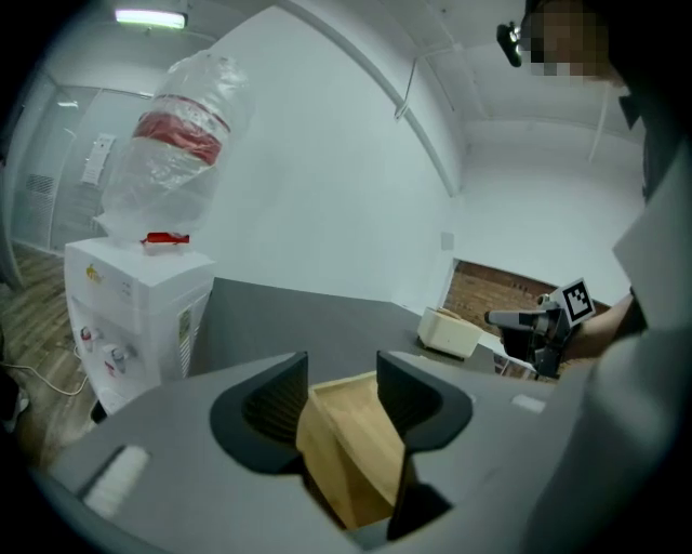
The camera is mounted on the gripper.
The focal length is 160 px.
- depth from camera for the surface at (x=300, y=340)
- Around 34.7 cm.
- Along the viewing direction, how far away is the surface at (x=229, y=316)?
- 32.4 cm from the camera.
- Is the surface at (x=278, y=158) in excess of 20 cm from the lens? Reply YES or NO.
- YES
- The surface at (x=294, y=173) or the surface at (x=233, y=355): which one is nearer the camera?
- Pretty sure it's the surface at (x=233, y=355).
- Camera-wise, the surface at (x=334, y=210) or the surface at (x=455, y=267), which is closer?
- The surface at (x=334, y=210), it seems.
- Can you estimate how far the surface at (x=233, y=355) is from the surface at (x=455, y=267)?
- Close to 201.4 cm.
